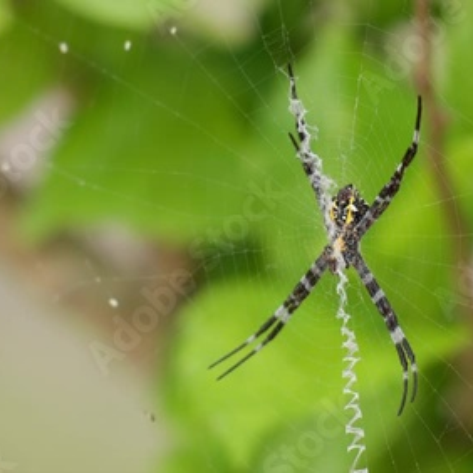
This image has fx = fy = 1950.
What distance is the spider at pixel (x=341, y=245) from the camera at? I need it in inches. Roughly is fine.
12 in
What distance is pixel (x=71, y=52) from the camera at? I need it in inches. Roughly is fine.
12 in
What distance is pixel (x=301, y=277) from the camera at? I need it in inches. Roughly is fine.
11 in
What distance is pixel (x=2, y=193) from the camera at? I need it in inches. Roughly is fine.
12 in
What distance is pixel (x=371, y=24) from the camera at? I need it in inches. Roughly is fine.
11 in
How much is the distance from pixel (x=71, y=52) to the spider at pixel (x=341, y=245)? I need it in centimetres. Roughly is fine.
5 cm
